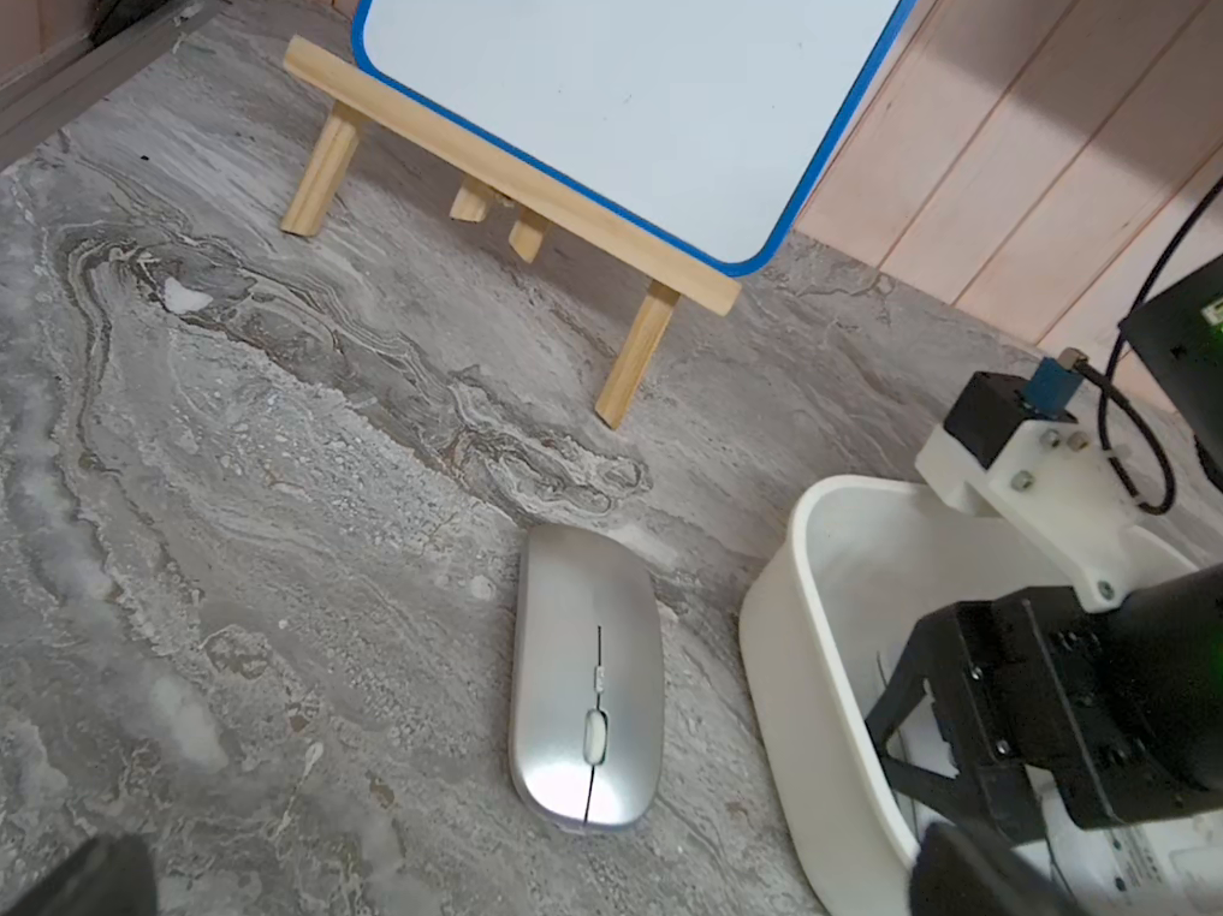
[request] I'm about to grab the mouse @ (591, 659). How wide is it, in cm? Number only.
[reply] 5.4
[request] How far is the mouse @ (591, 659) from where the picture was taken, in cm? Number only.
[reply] 28.2
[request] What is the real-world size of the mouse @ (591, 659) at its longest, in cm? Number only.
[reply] 10.4
